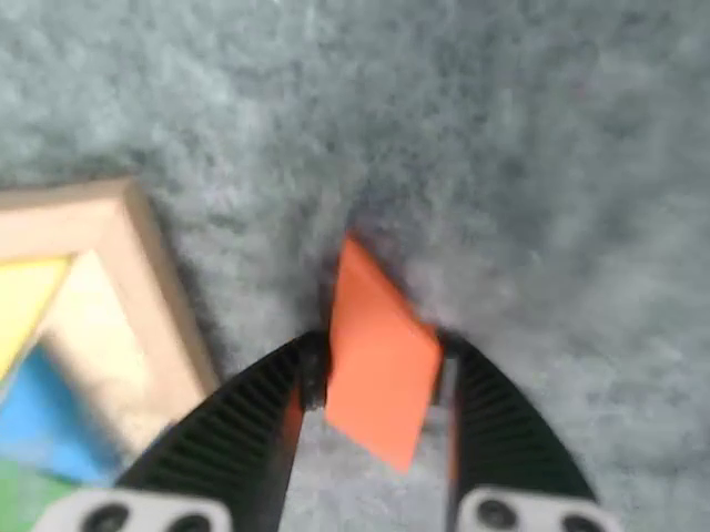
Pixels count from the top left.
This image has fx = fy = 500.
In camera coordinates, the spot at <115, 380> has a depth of 12.1 centimetres.
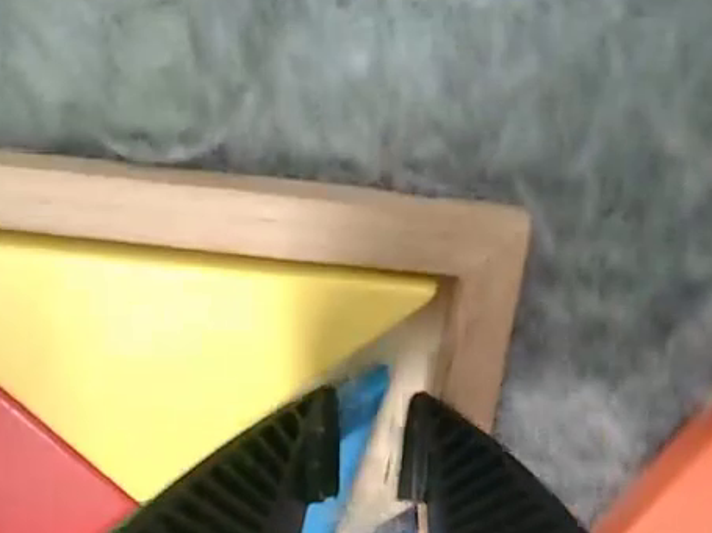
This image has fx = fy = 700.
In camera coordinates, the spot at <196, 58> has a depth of 11.2 centimetres.
